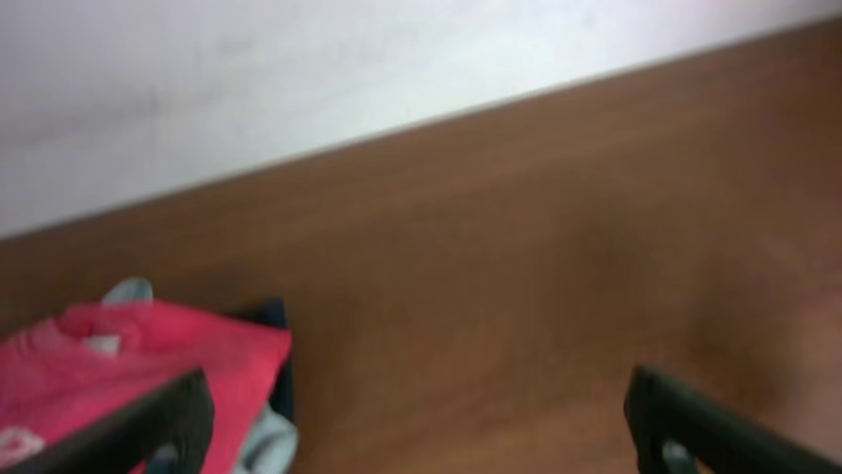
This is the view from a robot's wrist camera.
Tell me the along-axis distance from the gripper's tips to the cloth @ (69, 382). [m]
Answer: Projected onto the approach axis, the distance from the fingertips to the cloth @ (69, 382) comes to 0.154 metres.
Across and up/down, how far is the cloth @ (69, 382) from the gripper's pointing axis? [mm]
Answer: To center the cloth @ (69, 382) on the tool axis, the gripper moves 251 millimetres left and 153 millimetres down.
